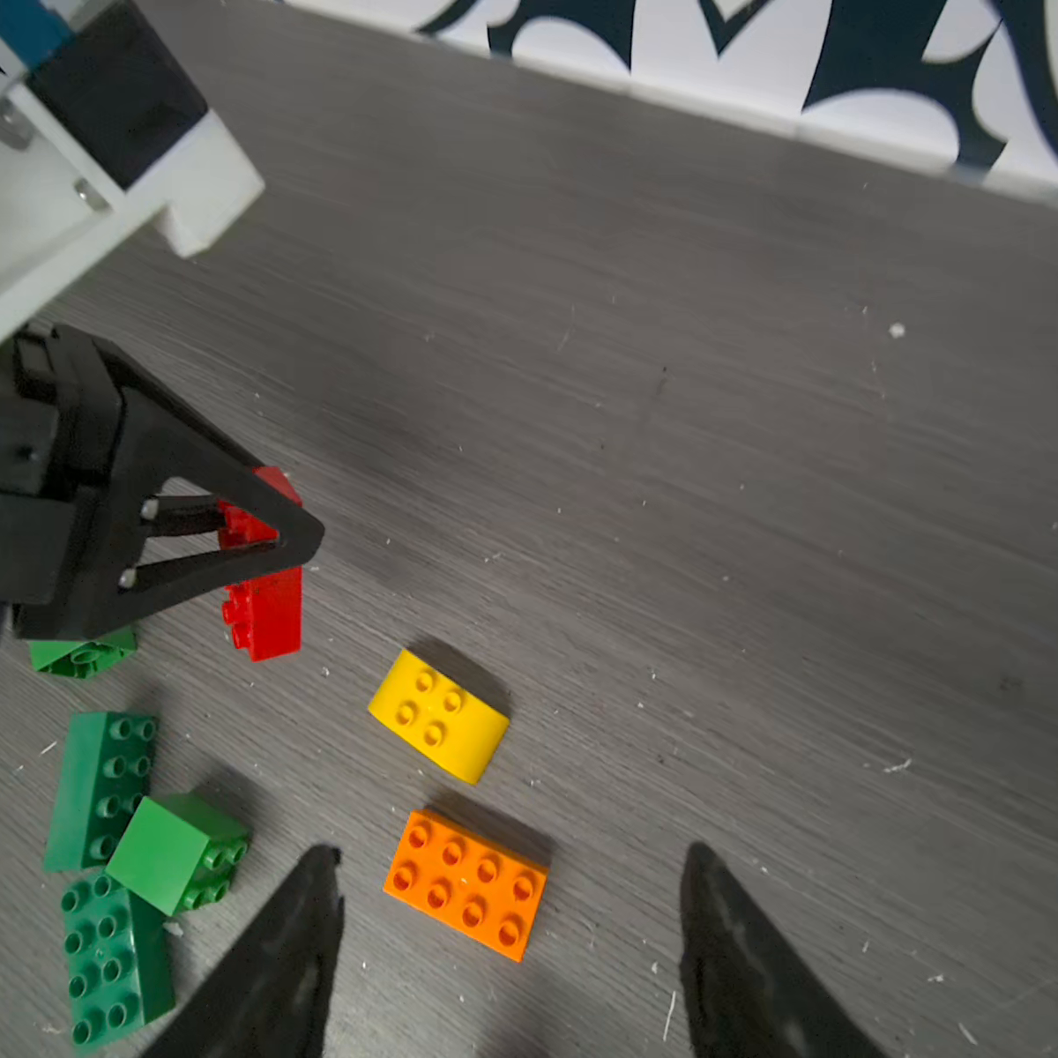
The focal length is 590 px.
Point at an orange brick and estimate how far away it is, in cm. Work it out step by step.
Location: (463, 879)
Edges: (397, 850), (534, 917)
Size in pixels = sqrt((534 - 397)^2 + (917 - 850)^2) = 153 px
Physical size: about 6.3 cm
Distance = focal length * physical size / size in pixels = 590 * 6.3 / 153 = 24.3 cm
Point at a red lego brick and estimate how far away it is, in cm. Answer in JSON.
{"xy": [263, 604], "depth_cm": 22.5}
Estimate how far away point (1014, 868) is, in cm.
23.6
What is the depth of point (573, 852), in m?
0.261
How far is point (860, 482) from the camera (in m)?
0.298
